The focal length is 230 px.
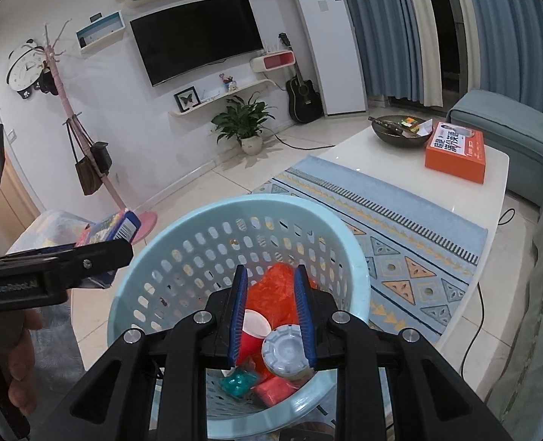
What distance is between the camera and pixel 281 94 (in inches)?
80.60

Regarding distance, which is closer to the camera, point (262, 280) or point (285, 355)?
point (285, 355)

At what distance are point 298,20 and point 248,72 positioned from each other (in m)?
0.893

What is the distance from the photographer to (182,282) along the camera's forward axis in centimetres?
29.6

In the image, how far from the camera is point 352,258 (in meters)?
0.173

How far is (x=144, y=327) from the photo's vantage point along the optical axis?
217 mm

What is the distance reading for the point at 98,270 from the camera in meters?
0.100

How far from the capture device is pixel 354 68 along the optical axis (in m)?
1.776

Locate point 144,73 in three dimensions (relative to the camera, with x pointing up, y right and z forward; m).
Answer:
(1.080, -0.942, 1.278)

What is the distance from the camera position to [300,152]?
174.9 centimetres

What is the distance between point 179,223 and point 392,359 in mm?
274

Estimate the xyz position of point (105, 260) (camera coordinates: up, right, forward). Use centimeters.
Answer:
(-2.3, -9.3, 10.6)

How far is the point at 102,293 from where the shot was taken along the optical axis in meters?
1.149

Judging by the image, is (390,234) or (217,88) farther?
(217,88)

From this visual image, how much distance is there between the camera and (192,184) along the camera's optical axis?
1.832 m

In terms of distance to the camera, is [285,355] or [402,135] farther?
[402,135]

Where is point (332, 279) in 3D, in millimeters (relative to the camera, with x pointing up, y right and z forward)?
(-63, 65, 237)

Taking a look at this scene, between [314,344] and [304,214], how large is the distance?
180 millimetres

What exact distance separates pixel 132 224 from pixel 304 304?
12.3cm

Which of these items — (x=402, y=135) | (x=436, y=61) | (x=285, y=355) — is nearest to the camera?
(x=285, y=355)

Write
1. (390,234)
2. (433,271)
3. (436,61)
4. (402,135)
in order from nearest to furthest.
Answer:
(433,271), (390,234), (402,135), (436,61)

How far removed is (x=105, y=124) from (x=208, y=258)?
1646 mm

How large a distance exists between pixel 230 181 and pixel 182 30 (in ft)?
4.228
